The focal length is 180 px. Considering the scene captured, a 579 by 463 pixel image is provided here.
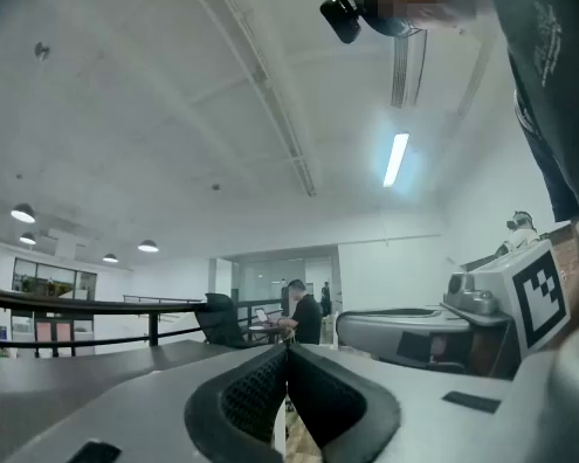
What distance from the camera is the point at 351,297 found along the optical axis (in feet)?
10.653

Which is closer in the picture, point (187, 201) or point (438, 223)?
point (438, 223)

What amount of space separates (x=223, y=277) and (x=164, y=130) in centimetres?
401.3

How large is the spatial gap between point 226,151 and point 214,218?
6.962ft

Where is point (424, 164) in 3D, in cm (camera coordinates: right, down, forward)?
(262.8, -139.6, 296.4)

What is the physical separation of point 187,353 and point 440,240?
4466 mm

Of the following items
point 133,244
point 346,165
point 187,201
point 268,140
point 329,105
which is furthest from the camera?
point 133,244

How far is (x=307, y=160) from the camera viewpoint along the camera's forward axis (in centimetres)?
302.5

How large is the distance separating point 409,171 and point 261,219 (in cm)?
343.3

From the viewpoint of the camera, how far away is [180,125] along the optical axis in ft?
7.659

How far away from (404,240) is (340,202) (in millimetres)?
1566

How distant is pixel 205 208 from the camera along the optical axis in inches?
184.33

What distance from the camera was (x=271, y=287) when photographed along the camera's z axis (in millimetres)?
5310

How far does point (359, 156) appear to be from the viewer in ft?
10.069

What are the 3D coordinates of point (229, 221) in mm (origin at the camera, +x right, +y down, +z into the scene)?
(-1526, -276, 4409)

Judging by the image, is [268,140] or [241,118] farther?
[268,140]

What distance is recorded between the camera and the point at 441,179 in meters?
3.229

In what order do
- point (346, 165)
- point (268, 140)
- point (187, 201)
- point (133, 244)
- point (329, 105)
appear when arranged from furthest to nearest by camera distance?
point (133, 244)
point (187, 201)
point (346, 165)
point (268, 140)
point (329, 105)

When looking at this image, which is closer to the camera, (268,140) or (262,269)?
(268,140)

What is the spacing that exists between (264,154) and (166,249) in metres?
4.114

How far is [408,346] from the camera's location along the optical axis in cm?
9.3

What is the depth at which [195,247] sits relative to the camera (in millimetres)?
4450

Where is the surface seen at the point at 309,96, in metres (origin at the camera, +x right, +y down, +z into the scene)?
(0.266, -1.796, 2.084)
